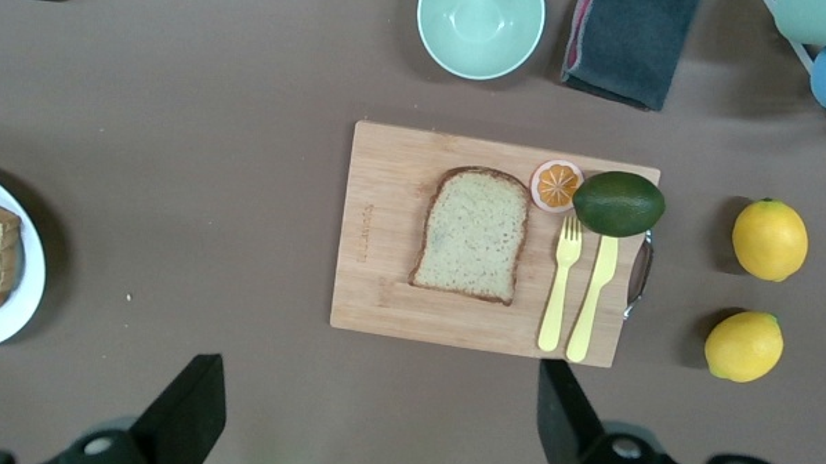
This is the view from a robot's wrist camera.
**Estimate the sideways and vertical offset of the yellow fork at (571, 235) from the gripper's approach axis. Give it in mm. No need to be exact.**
174mm right and 50mm down

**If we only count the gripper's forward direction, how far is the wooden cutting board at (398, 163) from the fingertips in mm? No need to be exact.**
410mm

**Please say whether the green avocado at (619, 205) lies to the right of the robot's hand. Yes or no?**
Yes

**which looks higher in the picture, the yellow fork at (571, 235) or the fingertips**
The yellow fork at (571, 235)

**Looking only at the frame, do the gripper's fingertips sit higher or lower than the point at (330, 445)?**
Higher

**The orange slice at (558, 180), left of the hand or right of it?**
Right

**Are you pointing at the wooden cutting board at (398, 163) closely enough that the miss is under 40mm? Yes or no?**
Yes

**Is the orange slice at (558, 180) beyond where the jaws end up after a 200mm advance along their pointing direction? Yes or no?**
Yes

